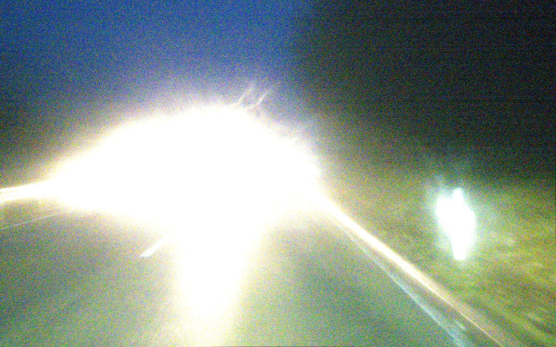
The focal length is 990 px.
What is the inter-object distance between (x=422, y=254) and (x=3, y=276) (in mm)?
5427

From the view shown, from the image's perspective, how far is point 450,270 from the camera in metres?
12.0

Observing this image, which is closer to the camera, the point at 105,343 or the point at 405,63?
the point at 105,343

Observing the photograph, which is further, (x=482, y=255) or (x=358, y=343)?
(x=482, y=255)

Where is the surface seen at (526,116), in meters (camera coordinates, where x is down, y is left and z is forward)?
(-1.24, -5.79, 22.93)

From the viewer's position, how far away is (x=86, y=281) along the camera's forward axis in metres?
11.8

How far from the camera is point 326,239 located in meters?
18.1

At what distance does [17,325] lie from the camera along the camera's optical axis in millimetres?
8963

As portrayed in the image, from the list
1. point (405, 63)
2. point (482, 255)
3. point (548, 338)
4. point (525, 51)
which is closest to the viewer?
point (548, 338)

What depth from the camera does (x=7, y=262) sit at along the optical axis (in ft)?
45.9

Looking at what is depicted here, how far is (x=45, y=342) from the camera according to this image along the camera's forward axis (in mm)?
8062

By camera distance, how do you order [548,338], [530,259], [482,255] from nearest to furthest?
[548,338], [530,259], [482,255]

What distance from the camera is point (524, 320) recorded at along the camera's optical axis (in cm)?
851

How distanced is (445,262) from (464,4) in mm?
20170

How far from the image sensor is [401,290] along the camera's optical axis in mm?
11480

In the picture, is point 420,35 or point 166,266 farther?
point 420,35

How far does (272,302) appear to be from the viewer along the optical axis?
10.2 metres

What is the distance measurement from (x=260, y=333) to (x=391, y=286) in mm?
3593

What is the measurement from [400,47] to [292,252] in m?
26.8

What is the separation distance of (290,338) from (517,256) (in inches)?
193

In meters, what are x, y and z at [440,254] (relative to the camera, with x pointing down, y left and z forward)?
(1.12, -2.17, 13.15)

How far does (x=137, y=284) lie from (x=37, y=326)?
3.08 metres

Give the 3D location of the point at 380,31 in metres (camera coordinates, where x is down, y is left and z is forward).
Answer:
(-6.08, -4.61, 43.91)
